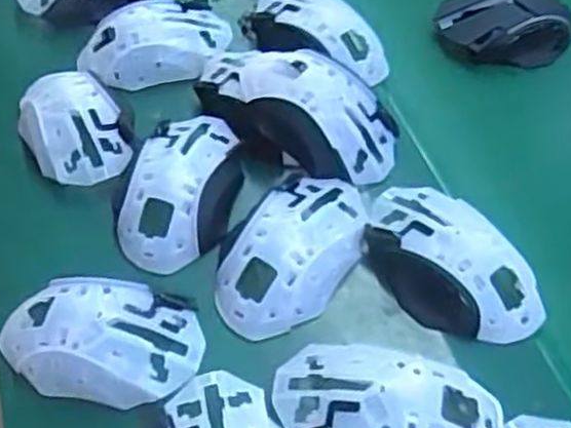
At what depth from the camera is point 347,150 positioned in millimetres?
477

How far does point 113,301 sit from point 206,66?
21.2 cm

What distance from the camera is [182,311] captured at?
418 millimetres

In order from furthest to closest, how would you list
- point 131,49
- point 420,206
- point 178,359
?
point 131,49, point 420,206, point 178,359

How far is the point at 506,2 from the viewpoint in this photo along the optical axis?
58.1 centimetres

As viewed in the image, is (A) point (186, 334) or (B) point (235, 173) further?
(B) point (235, 173)

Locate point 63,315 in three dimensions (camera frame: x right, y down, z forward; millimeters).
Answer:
(-122, 56, 398)

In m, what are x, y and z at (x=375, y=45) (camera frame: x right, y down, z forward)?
(0.067, -0.126, 0.547)

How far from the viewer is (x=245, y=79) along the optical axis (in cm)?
50.5

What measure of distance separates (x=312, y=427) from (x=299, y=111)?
0.650 ft

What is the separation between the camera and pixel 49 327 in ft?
1.302

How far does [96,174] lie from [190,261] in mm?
88

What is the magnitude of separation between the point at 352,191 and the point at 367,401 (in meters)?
0.146

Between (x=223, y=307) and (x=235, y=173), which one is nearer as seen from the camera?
(x=223, y=307)

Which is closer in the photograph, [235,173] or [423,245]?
[423,245]

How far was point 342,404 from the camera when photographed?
0.378m

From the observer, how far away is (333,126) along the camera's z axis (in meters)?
0.474

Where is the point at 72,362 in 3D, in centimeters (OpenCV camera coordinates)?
(-11.5, 8.0, 39.1)

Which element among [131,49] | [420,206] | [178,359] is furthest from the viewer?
[131,49]

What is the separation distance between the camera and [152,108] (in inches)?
21.30

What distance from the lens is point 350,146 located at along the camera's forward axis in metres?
0.478

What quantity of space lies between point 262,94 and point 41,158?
0.155 meters

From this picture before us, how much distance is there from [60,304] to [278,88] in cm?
19.4
